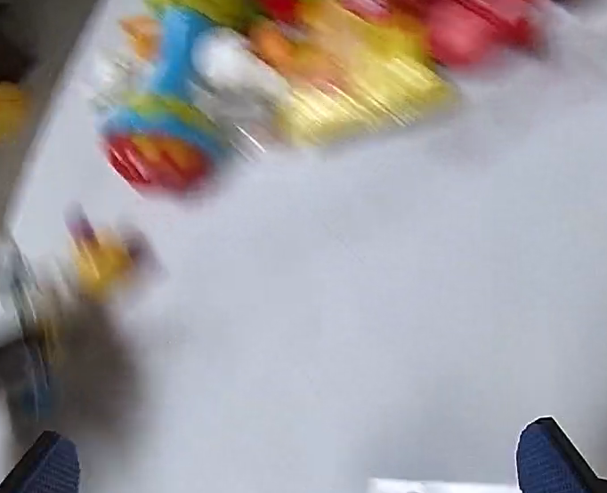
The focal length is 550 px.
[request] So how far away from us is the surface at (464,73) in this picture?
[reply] It's 25.5cm away.
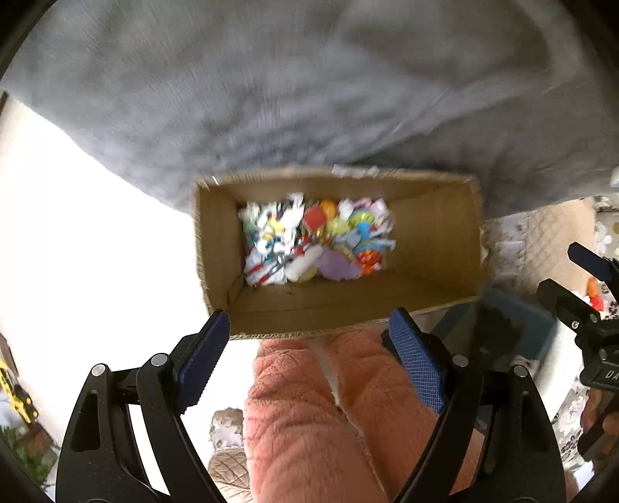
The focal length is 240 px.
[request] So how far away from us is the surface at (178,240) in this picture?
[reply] It's 64.1cm away.
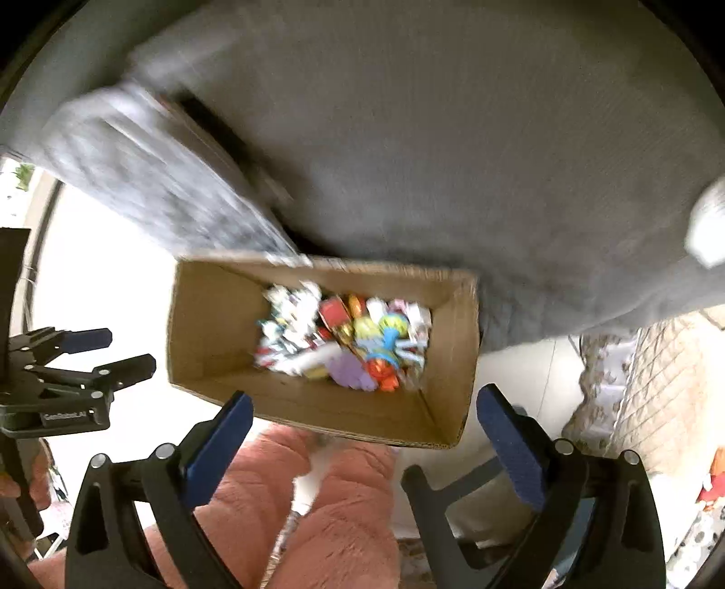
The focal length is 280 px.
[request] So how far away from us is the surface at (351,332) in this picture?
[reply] It's 57.9cm away.
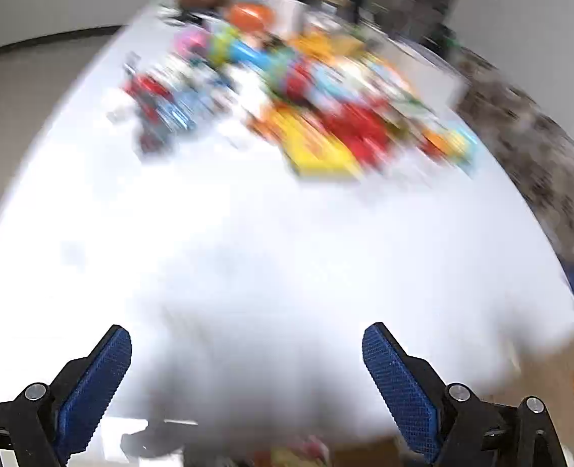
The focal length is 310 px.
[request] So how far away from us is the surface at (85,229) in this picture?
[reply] It's 22.2cm away.
